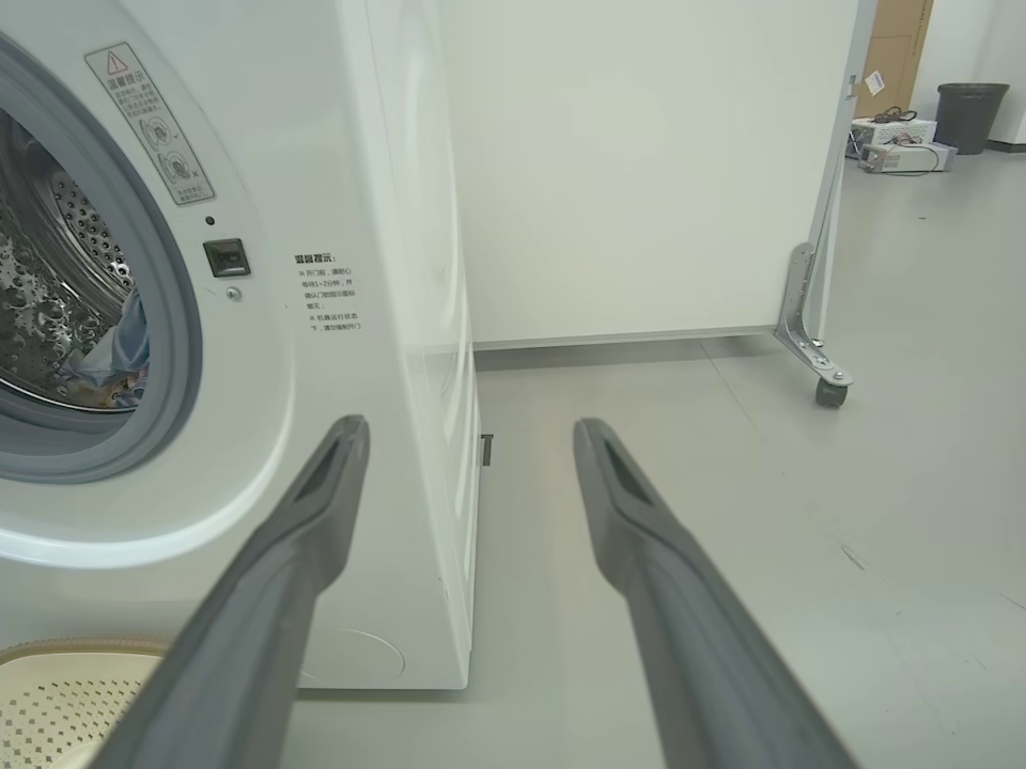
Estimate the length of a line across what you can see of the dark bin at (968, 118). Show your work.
Physical span: about 23.8 cm
Edge pixels: (936, 117), (994, 119)
Span in the image = sqrt((994 - 936)^2 + (119 - 117)^2) = 58 px
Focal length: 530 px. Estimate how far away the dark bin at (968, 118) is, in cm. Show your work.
Depth = focal length * physical span / span in the image = 530 * 23.8 / 58 = 217.5 cm
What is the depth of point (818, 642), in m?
0.513
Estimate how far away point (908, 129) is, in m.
2.132
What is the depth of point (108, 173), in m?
0.264
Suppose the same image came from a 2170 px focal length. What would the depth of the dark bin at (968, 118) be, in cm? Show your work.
Depth = focal length * physical span / span in the image = 2170 * 23.8 / 58 = 890.4 cm
